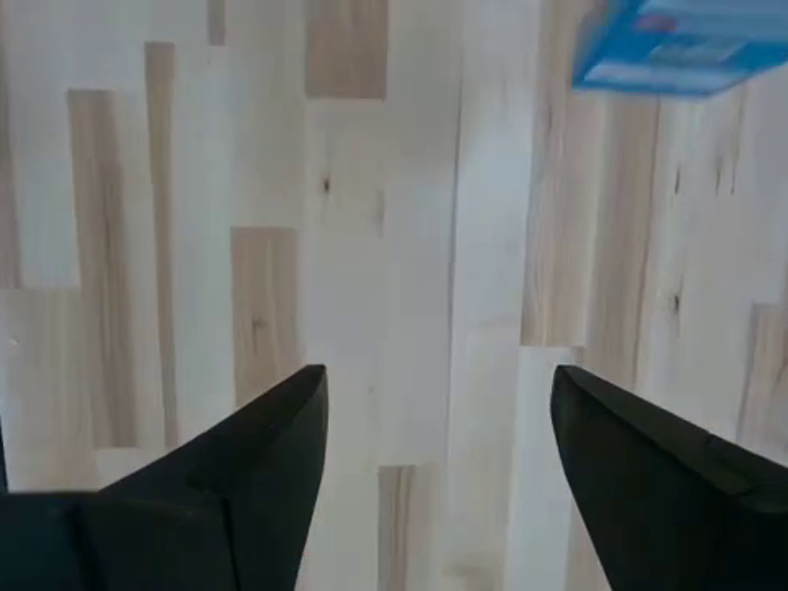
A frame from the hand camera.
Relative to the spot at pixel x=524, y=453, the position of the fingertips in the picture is higher.
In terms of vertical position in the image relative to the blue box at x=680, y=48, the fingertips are further down.
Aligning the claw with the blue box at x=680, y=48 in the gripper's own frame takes 2.0 inches right and 2.6 inches up.
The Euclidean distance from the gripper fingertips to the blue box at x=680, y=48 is 3.5 inches.
